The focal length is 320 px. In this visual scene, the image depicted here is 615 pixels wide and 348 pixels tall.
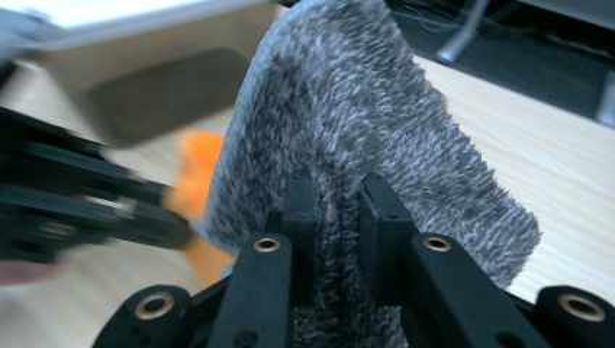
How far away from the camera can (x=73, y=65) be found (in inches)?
9.06

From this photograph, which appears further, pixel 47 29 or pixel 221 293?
pixel 47 29

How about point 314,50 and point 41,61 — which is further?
point 41,61

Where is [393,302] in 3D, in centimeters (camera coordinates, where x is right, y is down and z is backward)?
(2.2, 3.3, -8.0)

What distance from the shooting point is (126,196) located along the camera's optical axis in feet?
0.588

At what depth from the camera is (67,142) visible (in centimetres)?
17.3

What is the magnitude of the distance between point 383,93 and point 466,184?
0.055 meters

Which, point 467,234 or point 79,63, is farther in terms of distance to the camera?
point 79,63

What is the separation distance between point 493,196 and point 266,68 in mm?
113

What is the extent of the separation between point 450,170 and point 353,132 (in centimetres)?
5.3

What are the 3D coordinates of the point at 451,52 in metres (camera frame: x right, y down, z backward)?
(0.741, -0.619, -1.604)

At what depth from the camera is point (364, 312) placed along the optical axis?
93mm

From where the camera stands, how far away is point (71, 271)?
234 mm

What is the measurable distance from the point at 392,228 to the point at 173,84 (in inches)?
10.86

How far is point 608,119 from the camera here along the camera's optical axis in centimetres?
135.2

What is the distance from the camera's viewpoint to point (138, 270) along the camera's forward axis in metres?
0.238

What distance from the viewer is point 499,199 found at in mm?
140

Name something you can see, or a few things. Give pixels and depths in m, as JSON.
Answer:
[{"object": "cloth", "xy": [363, 109], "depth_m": 0.112}, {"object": "orange plush", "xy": [199, 174], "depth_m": 0.182}]
